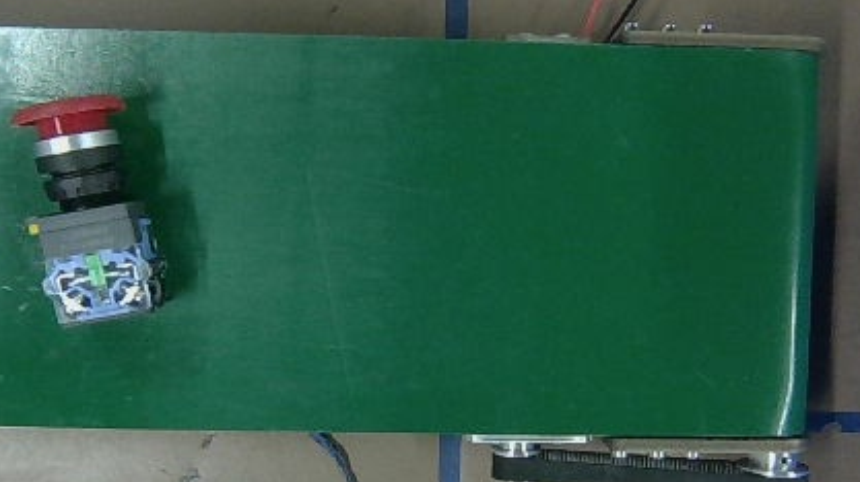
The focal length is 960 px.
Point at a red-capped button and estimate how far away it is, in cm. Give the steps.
Position in the image: (73, 116)
Endpoints: (20, 125), (123, 107)
Span in pixels = √((123 - 20)² + (125 - 107)²) = 105 px
Actual span ≈ 3.6 cm
Distance from the camera = focal length × actual span / span in pixels = 960 × 3.6 / 105 = 32.9 cm
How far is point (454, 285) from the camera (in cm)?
36.6
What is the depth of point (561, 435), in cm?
37.0
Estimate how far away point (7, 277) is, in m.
0.36
